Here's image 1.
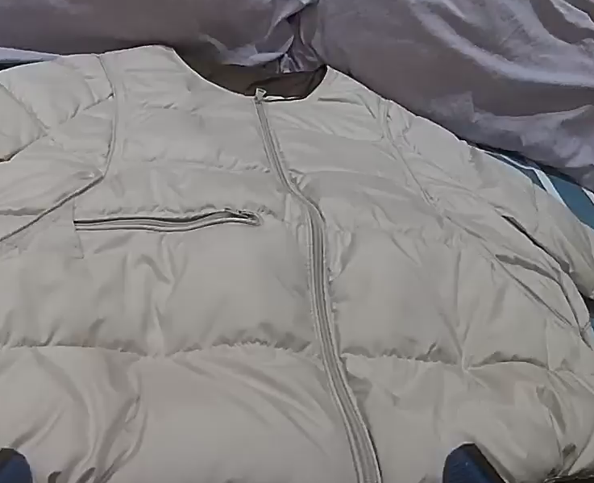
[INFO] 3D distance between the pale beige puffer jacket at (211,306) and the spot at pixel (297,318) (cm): 4.7
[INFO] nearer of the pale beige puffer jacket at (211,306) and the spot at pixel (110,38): pale beige puffer jacket at (211,306)
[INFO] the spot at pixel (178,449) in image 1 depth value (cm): 18.5
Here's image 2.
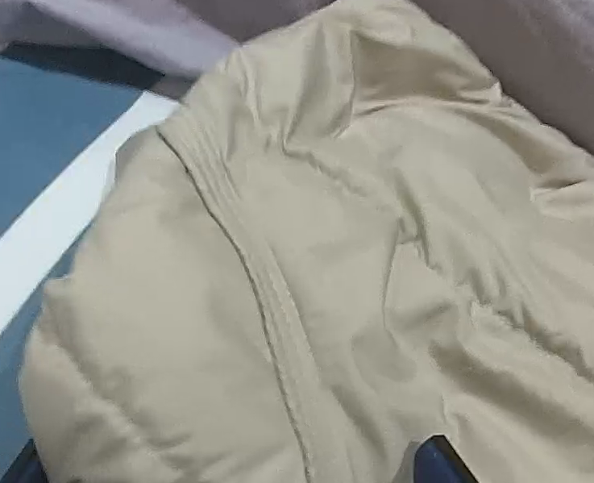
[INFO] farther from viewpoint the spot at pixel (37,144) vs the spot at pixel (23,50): spot at pixel (23,50)
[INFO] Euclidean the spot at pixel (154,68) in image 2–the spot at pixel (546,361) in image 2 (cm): 23.2
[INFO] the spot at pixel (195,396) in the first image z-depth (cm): 21.1
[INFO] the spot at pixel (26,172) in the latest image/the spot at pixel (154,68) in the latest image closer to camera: spot at pixel (26,172) in the latest image
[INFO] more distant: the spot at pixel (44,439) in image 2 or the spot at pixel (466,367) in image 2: spot at pixel (466,367) in image 2
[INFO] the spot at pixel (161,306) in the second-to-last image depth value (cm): 25.5
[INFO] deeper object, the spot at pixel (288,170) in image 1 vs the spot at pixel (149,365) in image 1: spot at pixel (288,170) in image 1
